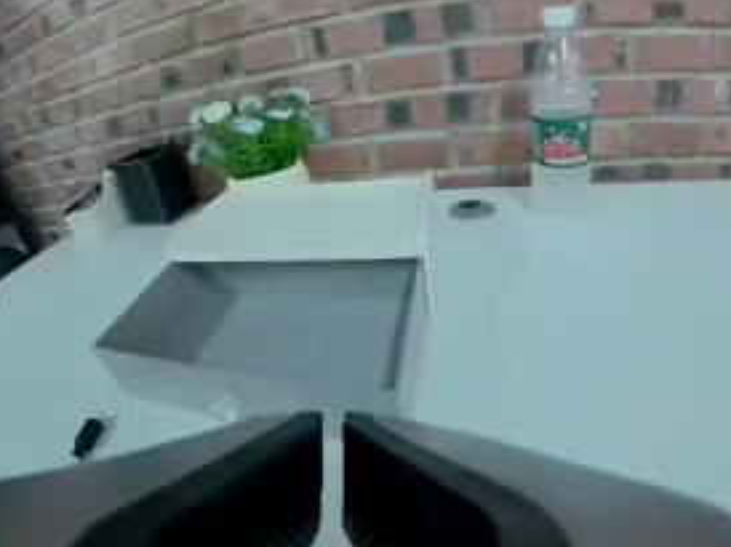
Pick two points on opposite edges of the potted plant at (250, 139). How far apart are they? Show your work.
Physical span ≈ 19.2 cm
Opposite edges: (191, 146), (324, 132)
Span in pixels = √((324 - 191)² + (146 - 132)²) = 134 px
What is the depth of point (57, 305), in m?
0.46
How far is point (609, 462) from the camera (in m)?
0.18
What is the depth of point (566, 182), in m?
0.41
